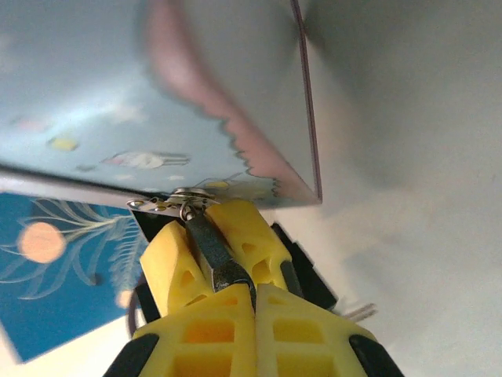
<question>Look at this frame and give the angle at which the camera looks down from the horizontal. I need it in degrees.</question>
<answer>5</answer>
